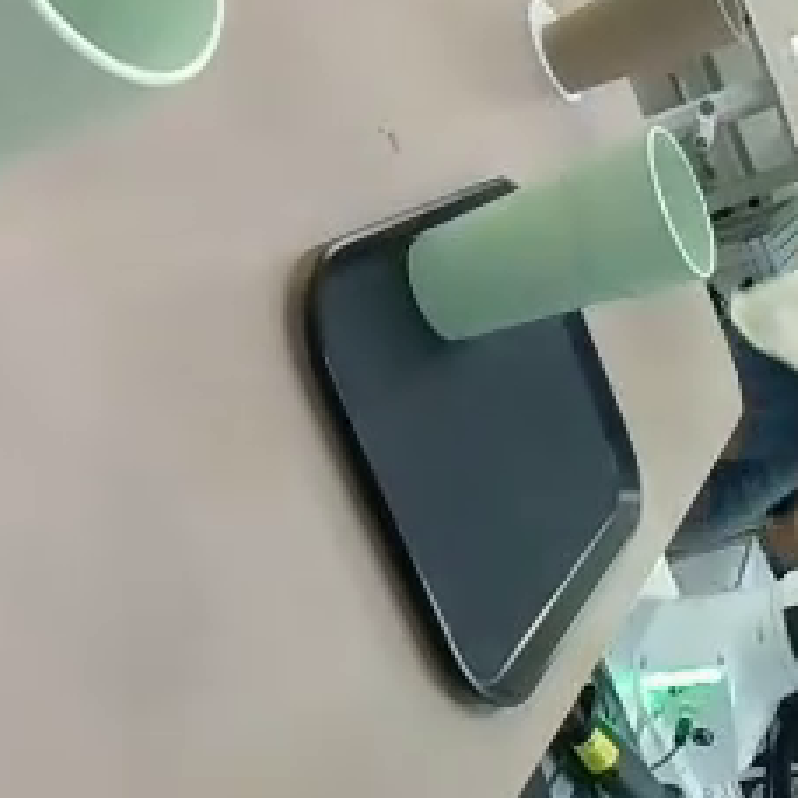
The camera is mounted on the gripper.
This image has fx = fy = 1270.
Looking at the green cup located at [614, 225], how wide is it? Answer in inches.
=> roughly 2.8in
Depth to the brown cup located at [677, 12], please. Answer in inches.
=> roughly 38.9in
How long is the green cup located at [614, 225]? Answer in inches.
=> roughly 7.1in
Can you tell how far the black tray is from the camera? Answer in inches.
=> roughly 30.4in
